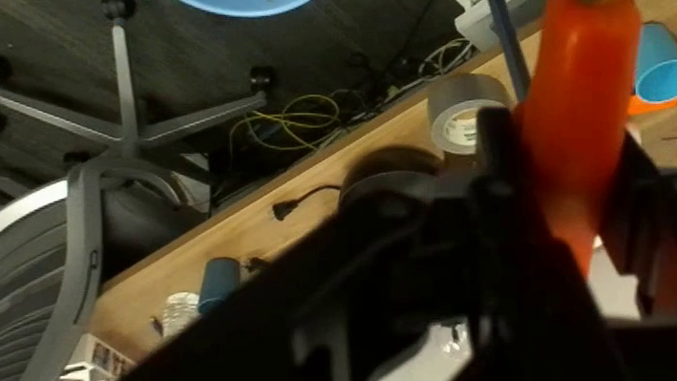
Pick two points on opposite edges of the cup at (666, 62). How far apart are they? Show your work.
True span ≈ 8.9 cm
Opposite edges: (664, 102), (668, 29)
Span in the image = √((668 − 664)² + (102 − 29)²) = 73 px
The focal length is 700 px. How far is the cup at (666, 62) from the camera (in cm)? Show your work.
Distance = focal length × true span ÷ span in the image = 700 × 8.9 ÷ 73 = 85.3 cm
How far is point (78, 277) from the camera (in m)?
1.239
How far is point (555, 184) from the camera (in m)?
0.144
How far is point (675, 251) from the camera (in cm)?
12.0
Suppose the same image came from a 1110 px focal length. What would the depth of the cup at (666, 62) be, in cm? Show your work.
Distance = focal length × true span ÷ span in the image = 1110 × 8.9 ÷ 73 = 135.3 cm
